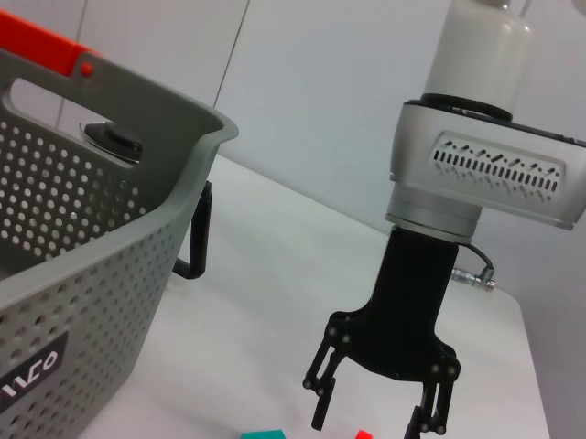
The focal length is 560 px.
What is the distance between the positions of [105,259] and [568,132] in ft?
2.461

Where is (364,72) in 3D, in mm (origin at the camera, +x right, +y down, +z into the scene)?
(121, -236, 872)

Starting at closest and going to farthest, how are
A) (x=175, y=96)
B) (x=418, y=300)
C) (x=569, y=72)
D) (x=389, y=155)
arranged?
(x=418, y=300)
(x=175, y=96)
(x=569, y=72)
(x=389, y=155)

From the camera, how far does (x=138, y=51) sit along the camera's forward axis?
97.6cm

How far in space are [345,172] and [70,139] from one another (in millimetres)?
578

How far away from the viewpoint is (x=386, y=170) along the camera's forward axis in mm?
895

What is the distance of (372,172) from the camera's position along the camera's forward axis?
90.4 cm

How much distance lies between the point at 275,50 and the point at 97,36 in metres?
0.330

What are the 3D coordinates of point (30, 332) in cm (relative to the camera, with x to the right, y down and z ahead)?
(-9.6, 4.1, 21.1)

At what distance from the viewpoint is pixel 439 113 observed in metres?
0.293

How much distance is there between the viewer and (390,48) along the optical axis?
2.794 feet

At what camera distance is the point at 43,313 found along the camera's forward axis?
0.701ft

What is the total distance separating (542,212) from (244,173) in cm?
66.8

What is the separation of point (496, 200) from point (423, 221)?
0.043 meters

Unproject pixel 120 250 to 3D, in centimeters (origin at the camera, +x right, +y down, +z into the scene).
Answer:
(-6.9, 1.1, 23.2)

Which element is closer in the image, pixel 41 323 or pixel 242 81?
pixel 41 323

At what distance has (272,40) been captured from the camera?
906mm

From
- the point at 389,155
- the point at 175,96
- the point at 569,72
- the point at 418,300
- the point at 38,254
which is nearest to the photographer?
the point at 418,300

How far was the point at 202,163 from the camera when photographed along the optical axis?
0.288 m

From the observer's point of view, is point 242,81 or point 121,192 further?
point 242,81

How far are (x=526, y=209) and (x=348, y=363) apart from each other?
0.277 m

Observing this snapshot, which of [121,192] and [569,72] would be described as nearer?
[121,192]

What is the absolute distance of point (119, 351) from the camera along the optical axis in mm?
322
